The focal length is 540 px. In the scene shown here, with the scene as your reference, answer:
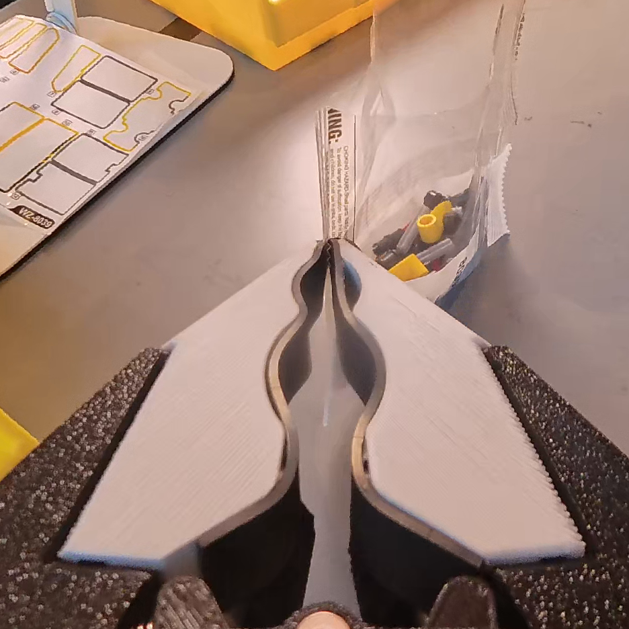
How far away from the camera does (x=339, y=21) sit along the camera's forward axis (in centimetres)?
35.1

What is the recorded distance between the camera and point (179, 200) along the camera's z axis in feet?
0.951

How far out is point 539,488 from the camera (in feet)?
0.234

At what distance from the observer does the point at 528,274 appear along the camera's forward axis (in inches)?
9.33

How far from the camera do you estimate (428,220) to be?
0.200m

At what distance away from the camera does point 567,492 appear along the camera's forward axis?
0.071 m

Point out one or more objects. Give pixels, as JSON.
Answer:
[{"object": "clear plastic bag", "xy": [441, 106]}]

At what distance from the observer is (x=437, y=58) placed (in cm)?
11.8
